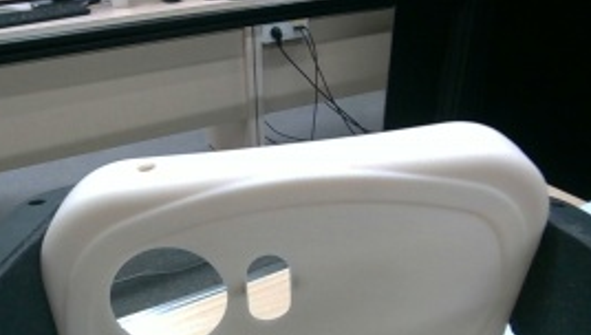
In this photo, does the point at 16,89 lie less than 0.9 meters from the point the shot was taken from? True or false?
false
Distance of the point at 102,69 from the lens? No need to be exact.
1.4 meters
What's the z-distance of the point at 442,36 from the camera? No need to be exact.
1.4 meters
